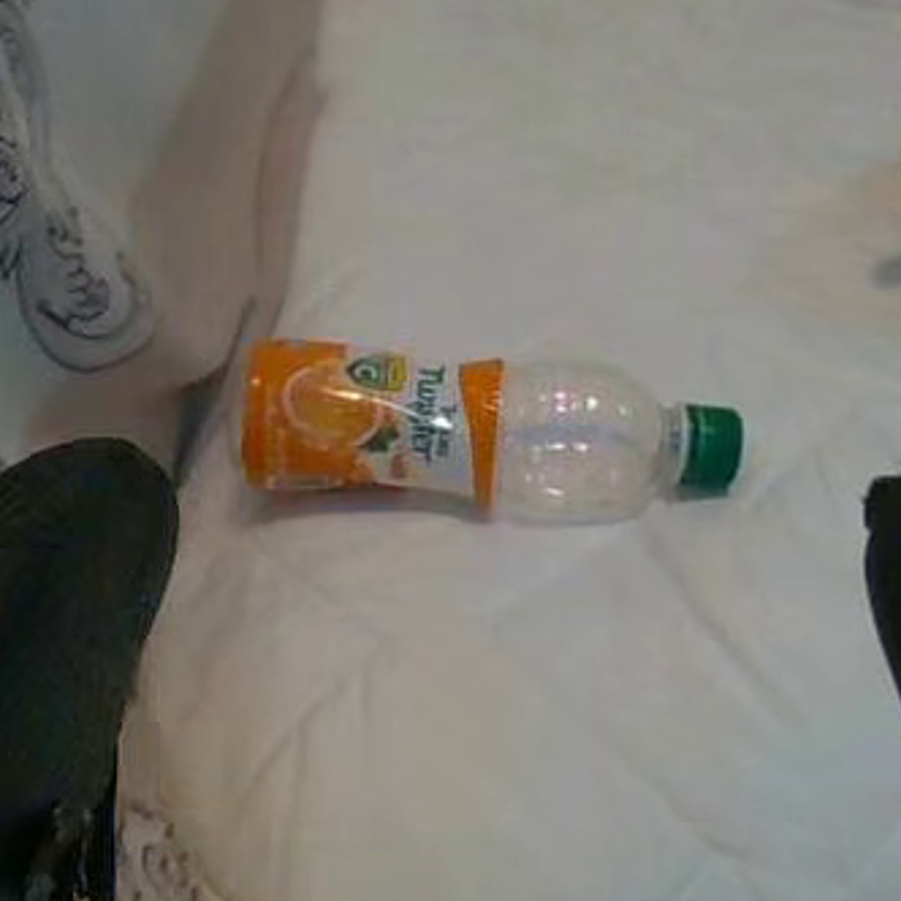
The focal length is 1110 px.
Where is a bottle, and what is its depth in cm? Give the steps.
Position in the image: (544, 443)
Edges: (242, 416), (740, 456)
Size in the image = √((740 − 242)² + (456 − 416)²) = 500 px
Actual size ≈ 17.6 cm
Distance from the camera = focal length × actual size / size in the image = 1110 × 17.6 / 500 = 39.1 cm
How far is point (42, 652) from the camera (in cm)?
7.1
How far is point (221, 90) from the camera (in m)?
0.618
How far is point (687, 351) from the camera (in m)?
0.476
